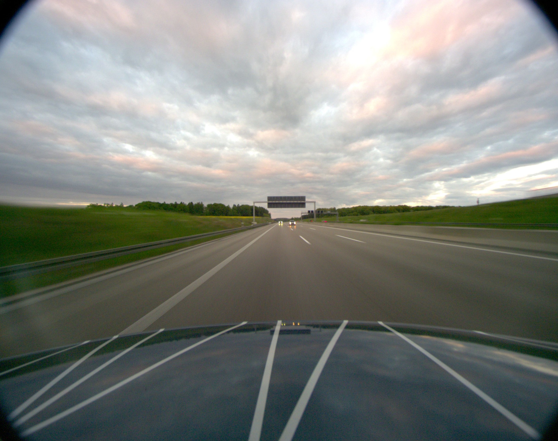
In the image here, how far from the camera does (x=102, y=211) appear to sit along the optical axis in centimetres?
1407

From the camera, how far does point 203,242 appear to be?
1517 centimetres

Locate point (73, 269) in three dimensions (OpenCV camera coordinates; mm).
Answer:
(-5484, 1232, 5200)

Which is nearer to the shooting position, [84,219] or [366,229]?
[84,219]

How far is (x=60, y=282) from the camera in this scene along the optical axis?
5697 millimetres

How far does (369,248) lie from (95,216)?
15960mm

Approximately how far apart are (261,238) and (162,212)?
990 cm

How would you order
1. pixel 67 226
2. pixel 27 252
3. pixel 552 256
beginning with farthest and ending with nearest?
pixel 67 226
pixel 552 256
pixel 27 252

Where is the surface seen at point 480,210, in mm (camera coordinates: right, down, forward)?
(35607, -2141, 34858)

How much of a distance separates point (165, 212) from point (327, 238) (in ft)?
52.1

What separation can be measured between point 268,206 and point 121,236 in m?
56.6

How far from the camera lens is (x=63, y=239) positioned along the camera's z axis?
8242mm

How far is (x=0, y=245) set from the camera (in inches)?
248

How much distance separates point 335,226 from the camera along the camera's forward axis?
37.5 m

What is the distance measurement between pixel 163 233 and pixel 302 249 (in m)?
10.3

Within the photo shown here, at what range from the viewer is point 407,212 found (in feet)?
186

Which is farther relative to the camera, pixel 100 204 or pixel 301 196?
pixel 301 196

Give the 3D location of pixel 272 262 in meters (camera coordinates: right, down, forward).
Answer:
(-0.31, 1.57, 7.71)

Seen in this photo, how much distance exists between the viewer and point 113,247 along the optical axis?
9.23m

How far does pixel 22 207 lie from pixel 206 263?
35.0 ft

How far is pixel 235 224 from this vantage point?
37.7m

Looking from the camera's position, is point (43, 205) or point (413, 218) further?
point (413, 218)

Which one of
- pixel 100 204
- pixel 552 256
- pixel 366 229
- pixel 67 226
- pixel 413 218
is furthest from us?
pixel 413 218
